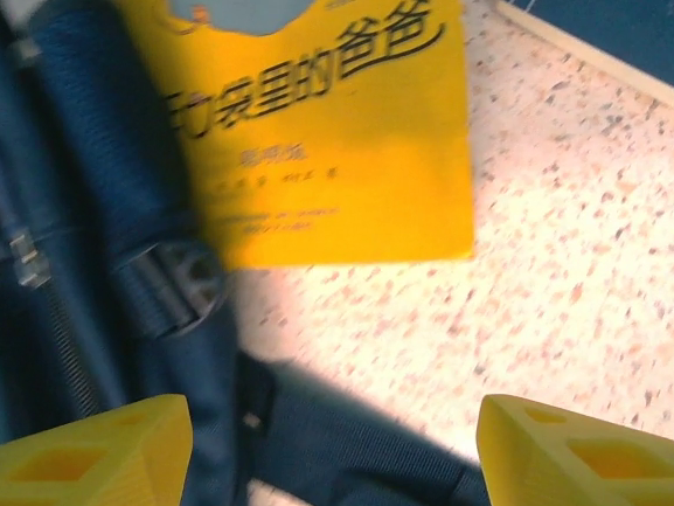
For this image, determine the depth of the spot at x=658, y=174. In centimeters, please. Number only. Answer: 14.7
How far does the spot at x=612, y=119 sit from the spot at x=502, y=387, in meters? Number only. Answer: 0.098
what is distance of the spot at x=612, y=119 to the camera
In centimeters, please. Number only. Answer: 14.7
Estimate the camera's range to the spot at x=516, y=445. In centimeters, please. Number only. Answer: 7.7
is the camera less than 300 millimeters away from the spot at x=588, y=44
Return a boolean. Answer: True
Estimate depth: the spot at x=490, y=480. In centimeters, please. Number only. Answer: 8.9
